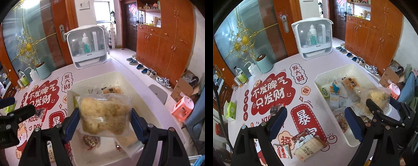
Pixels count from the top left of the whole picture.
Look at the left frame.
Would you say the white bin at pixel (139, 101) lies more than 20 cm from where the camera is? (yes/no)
Yes

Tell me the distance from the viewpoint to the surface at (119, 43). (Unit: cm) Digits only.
301.0

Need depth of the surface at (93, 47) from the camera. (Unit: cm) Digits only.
51.6

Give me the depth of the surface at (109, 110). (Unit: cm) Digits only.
10.0

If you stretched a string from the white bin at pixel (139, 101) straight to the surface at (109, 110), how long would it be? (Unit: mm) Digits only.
190

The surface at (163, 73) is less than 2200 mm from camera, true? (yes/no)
Yes

